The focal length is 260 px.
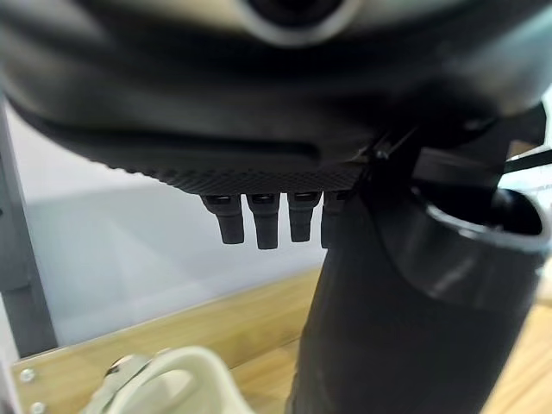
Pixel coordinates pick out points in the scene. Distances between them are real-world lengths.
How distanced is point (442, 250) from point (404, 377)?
3.2 cm

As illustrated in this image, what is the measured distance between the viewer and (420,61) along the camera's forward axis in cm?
4.3

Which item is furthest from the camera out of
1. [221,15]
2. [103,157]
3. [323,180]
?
[323,180]

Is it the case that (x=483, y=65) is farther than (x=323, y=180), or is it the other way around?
(x=323, y=180)

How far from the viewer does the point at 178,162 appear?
61 millimetres

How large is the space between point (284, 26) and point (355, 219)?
0.136 feet

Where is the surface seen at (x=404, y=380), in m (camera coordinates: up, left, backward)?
(-0.038, -0.027, -0.061)

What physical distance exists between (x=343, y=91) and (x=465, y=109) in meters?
0.024

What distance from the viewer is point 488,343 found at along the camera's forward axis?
0.057 metres

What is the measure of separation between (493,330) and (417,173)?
3.7cm

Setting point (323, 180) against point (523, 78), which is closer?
point (523, 78)

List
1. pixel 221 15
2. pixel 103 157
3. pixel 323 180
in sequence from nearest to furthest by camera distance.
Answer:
pixel 221 15 < pixel 103 157 < pixel 323 180

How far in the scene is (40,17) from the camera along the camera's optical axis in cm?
3.8

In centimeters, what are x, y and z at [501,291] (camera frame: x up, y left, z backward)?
(-1.5, -4.3, -5.3)

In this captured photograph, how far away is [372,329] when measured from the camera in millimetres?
62

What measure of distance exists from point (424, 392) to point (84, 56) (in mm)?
96

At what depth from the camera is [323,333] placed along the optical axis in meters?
0.072

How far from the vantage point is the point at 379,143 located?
57 millimetres

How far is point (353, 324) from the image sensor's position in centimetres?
6.5

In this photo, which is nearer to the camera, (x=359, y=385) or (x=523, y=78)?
(x=523, y=78)

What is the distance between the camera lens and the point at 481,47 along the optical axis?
0.138 ft

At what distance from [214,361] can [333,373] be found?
12.6cm

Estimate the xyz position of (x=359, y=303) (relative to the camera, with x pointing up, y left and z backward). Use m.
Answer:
(-0.021, -0.017, -0.063)
